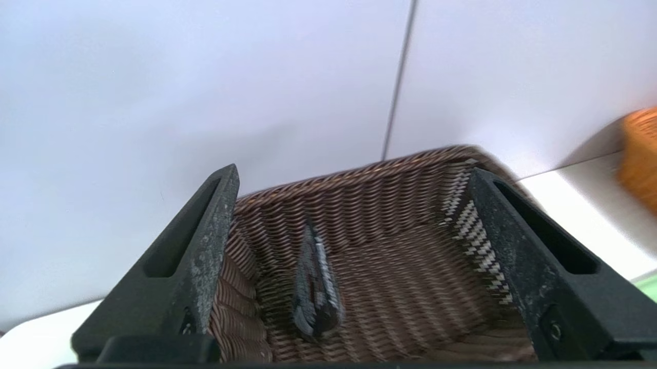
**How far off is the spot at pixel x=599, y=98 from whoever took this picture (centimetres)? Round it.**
38 cm

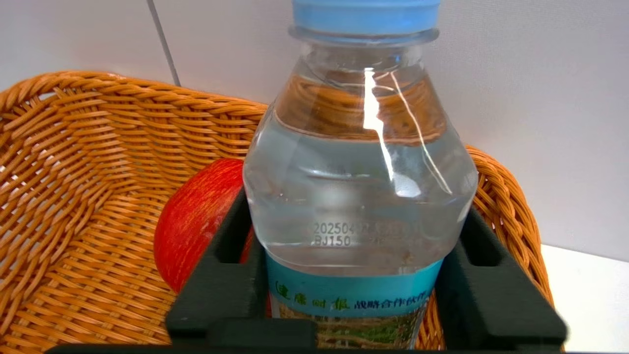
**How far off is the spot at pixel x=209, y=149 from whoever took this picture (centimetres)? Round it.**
21 cm

